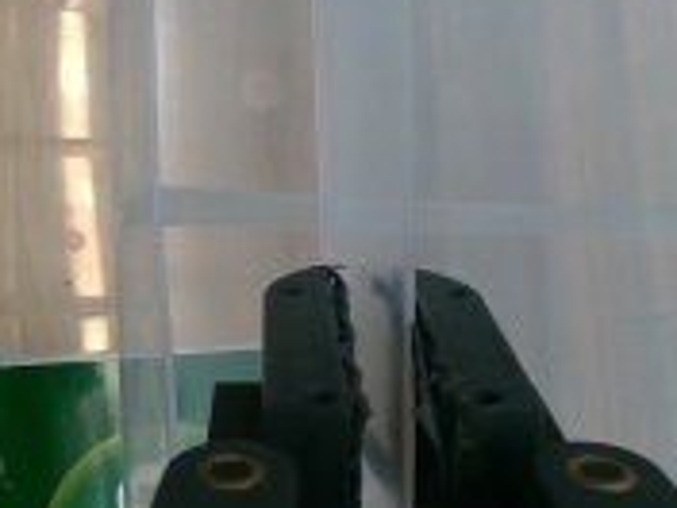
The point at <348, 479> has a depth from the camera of 8.2 cm.
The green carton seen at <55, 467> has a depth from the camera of 17.2 cm.
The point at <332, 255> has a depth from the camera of 12.1 cm.
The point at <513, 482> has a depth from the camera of 7.9 cm.
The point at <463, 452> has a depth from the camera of 7.8 cm.
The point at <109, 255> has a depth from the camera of 26.4 cm.
